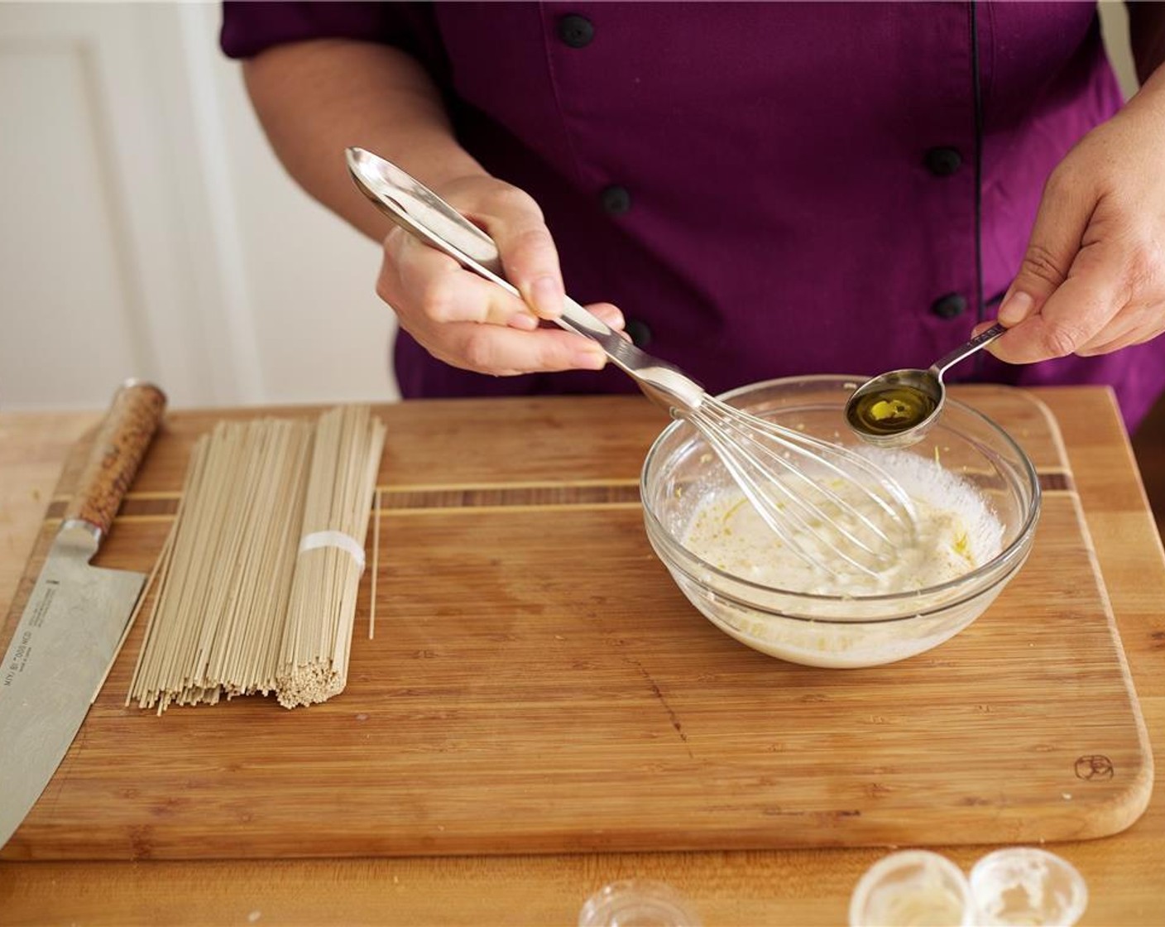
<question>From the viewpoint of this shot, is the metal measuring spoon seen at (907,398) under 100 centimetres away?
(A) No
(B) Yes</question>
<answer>(B) Yes</answer>
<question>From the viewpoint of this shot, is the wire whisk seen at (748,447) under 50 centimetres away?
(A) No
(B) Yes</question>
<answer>(A) No</answer>
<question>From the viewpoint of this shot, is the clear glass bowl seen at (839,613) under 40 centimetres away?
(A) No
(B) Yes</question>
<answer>(A) No</answer>
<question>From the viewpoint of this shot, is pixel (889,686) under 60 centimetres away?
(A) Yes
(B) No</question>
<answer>(B) No</answer>
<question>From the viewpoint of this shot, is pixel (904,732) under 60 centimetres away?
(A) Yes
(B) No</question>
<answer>(B) No</answer>
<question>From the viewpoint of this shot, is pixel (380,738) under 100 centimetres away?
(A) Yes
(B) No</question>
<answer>(A) Yes</answer>
